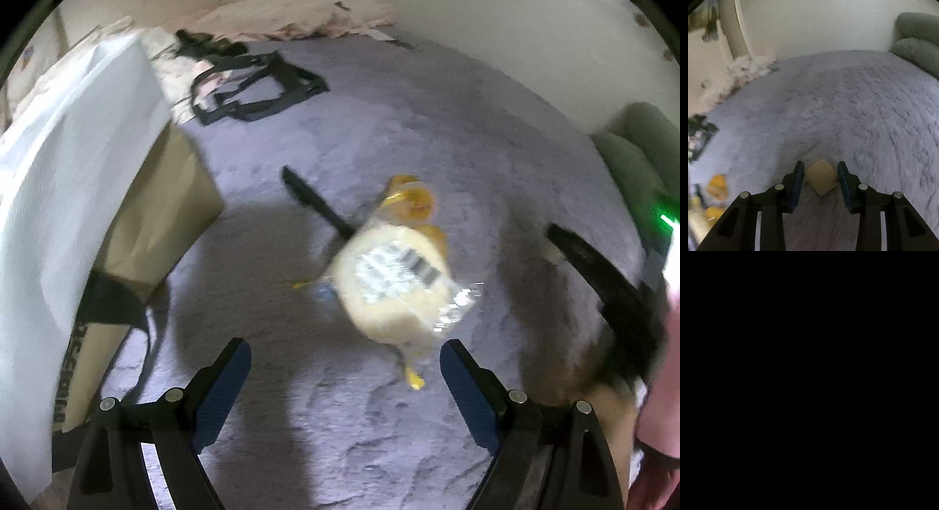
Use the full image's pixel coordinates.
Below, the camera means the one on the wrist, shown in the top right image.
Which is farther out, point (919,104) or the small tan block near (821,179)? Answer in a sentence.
Point (919,104) is farther.
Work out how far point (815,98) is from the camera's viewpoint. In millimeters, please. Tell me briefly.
237 mm, roughly.
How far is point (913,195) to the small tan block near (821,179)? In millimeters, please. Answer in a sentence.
That's roughly 101 mm.
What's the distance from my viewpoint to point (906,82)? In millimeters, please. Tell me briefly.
Close to 233 mm.
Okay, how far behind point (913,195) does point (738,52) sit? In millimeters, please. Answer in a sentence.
The gap is 681 mm.
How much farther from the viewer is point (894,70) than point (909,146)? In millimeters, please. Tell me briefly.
By about 185 mm.
